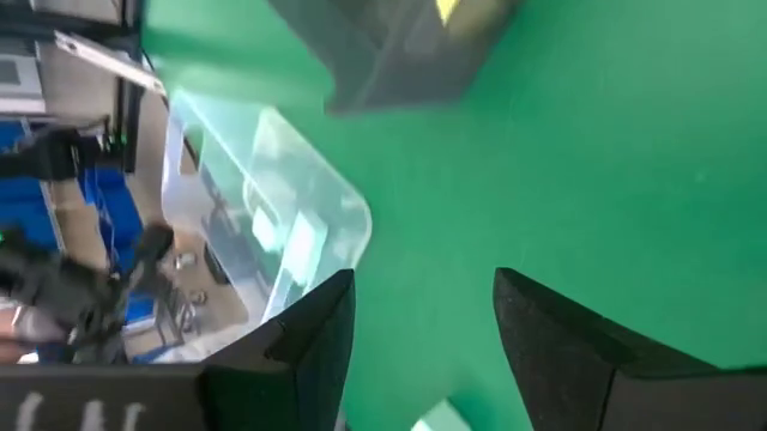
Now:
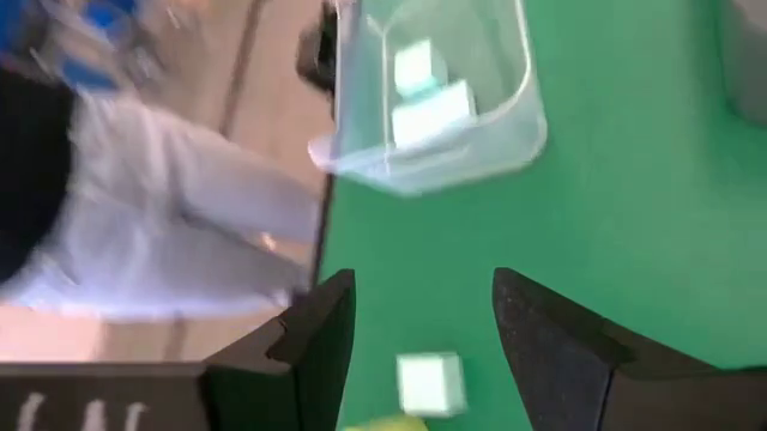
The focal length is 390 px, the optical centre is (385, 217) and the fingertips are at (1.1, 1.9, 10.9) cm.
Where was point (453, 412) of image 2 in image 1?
out of view
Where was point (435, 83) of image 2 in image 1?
[287, 228]
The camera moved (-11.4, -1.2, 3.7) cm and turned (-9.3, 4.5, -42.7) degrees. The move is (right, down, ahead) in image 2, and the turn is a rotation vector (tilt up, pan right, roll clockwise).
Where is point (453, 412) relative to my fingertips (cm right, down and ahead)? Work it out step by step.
Same point in image 1: out of view, so can't triangulate
Depth by eye ≈ 22.5 cm
Right of the camera ≈ 4.0 cm
Down from the camera ≈ 11.4 cm
Offset = (right, down, depth) − fingertips = (4.0, 11.4, 22.5) − (1.1, 1.9, 10.9) = (2.9, 9.5, 11.6) cm
Between the fingers? no
